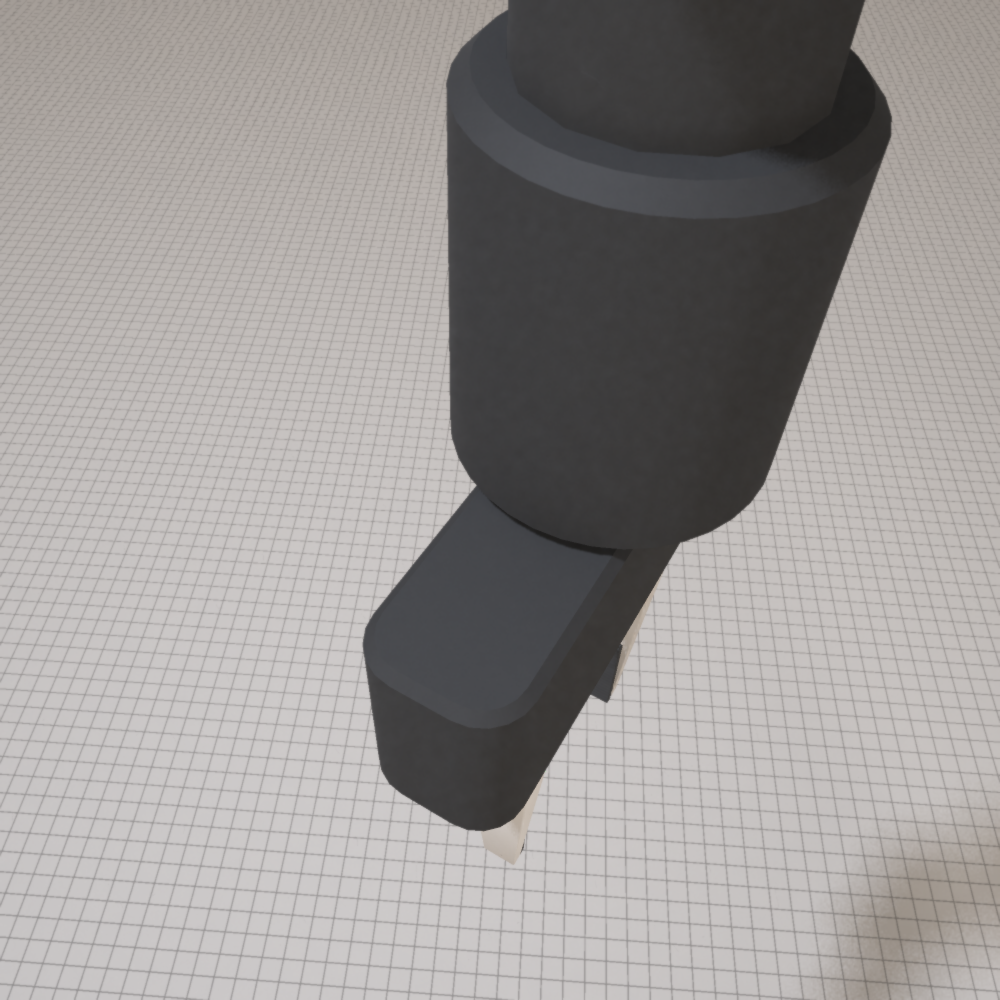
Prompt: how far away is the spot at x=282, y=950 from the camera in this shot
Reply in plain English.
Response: The camera is 115.1 cm from the spot at x=282, y=950.

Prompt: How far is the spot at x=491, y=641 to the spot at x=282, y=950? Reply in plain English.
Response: Around 114.8 cm, point to point.

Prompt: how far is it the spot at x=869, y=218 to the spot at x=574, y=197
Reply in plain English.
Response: 235.5 cm or so.

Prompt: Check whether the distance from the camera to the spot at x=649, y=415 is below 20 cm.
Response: yes

